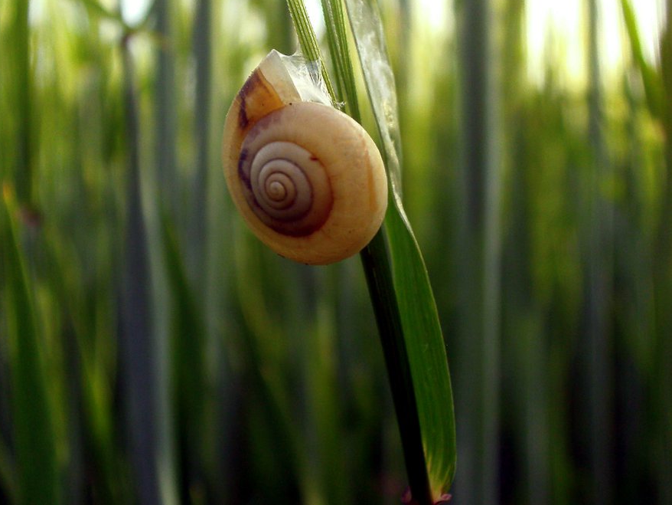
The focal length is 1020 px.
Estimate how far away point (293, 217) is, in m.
0.074
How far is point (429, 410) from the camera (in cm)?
6.6
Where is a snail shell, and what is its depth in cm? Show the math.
Position in the image: (300, 167)
Edges: (253, 71), (347, 257)
Span in the image = sqrt((347 - 253)**2 + (257 - 71)**2) = 208 px
Actual span ~ 1.5 cm
Distance = focal length * actual span / span in the image = 1020 * 1.5 / 208 = 7.4 cm
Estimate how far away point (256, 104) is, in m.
0.076
